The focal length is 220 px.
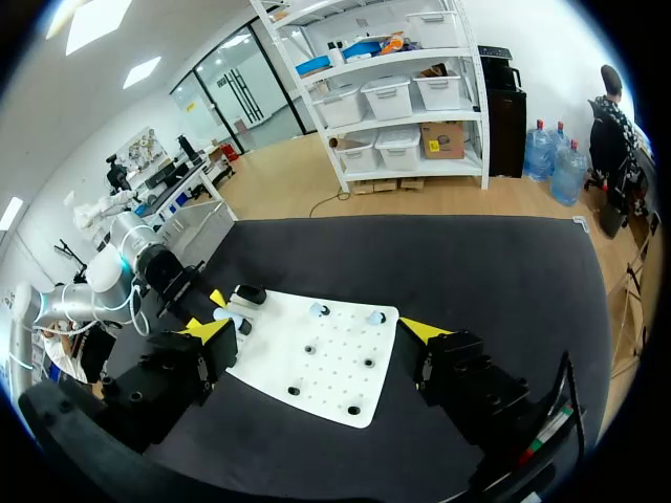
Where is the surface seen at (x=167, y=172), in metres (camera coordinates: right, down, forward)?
(-1.554, -0.723, 1.742)

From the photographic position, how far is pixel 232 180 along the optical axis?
333.7 centimetres

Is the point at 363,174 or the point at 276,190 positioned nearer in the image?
the point at 363,174

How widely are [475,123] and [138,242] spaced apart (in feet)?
6.845

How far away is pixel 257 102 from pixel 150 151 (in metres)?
2.337

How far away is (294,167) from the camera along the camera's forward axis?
8.766 ft

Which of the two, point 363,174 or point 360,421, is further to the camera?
point 363,174

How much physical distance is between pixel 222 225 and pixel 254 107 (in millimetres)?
3792

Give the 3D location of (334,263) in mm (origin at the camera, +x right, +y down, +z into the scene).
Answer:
(21, 32, 368)

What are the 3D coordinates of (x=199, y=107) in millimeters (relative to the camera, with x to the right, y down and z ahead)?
(-2550, -2855, 3444)

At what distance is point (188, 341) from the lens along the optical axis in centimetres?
6.7

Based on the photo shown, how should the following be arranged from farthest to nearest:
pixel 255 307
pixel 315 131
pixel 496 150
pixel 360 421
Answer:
1. pixel 315 131
2. pixel 496 150
3. pixel 255 307
4. pixel 360 421

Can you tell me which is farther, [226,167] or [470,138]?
[226,167]

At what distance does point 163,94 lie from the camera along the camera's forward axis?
2983 mm

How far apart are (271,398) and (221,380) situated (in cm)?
10.1

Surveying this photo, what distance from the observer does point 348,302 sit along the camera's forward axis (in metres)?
0.309

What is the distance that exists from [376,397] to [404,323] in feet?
0.562

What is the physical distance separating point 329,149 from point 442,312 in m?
1.524

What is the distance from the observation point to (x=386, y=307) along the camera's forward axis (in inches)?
10.72

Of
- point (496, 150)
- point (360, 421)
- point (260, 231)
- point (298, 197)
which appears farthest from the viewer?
point (298, 197)

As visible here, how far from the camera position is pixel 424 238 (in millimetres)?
330

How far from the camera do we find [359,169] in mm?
1660

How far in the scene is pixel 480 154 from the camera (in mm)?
1306
